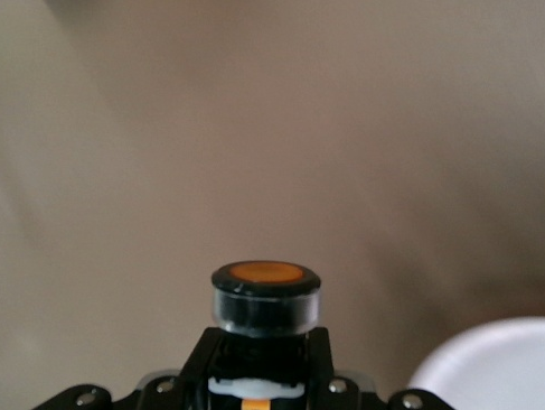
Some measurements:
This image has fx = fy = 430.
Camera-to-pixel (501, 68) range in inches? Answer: 9.2
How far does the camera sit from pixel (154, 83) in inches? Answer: 15.6
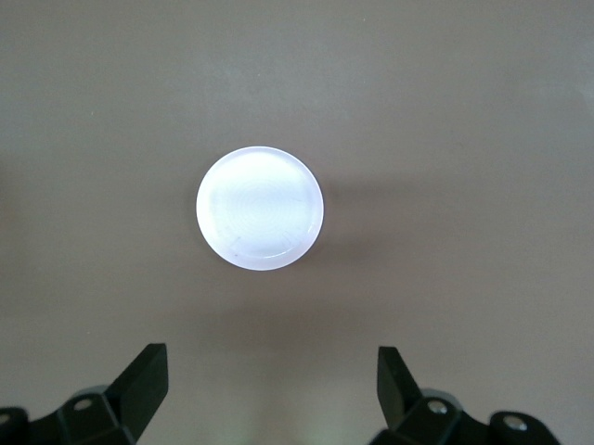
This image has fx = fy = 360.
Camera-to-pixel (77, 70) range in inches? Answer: 19.3
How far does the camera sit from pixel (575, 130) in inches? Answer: 20.6
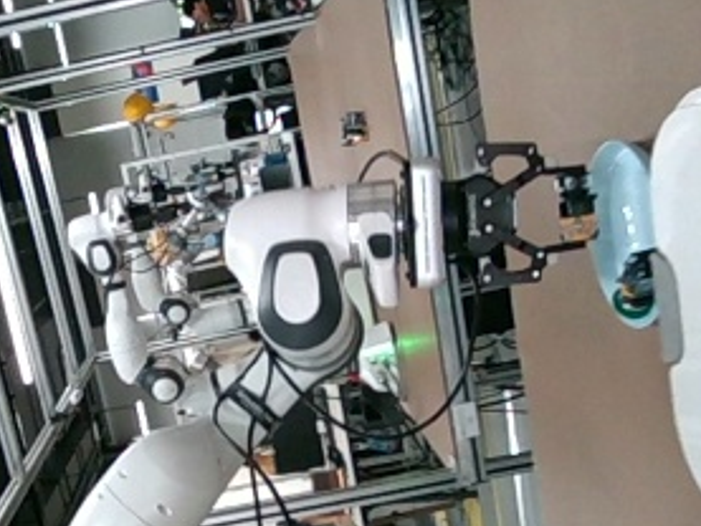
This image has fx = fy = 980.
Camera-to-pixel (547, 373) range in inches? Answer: 55.4
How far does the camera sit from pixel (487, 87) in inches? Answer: 58.3
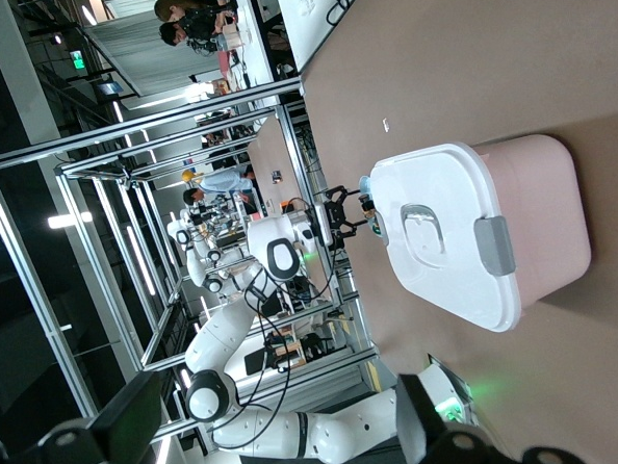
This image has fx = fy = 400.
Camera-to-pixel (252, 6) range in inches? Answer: 82.9
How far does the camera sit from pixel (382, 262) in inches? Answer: 51.1
